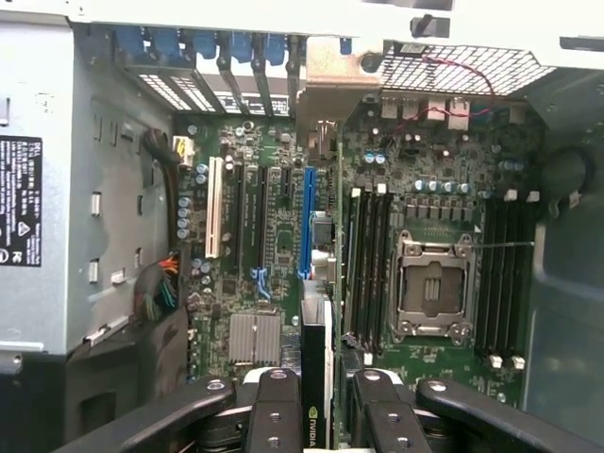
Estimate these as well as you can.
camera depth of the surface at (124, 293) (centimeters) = 25.0
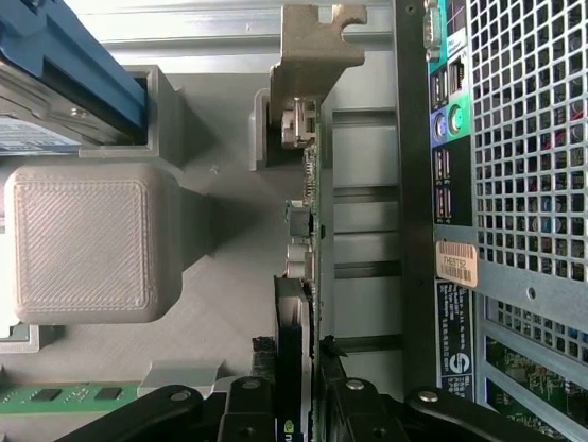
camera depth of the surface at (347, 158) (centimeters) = 22.1
